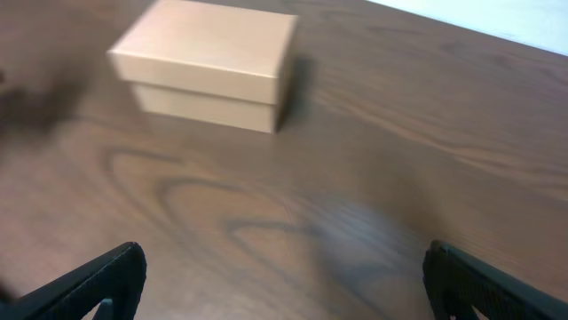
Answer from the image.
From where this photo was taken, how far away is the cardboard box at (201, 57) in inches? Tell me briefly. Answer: Roughly 12.8 in from the viewpoint.
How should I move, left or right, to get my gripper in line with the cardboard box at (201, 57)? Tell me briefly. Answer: Looks like left.
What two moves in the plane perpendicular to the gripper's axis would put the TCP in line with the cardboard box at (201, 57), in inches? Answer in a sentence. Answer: Move 3.6 in to the left and 1.6 in up.
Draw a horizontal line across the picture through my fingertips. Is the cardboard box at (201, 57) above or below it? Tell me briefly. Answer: In the picture, the cardboard box at (201, 57) is above the fingertips.
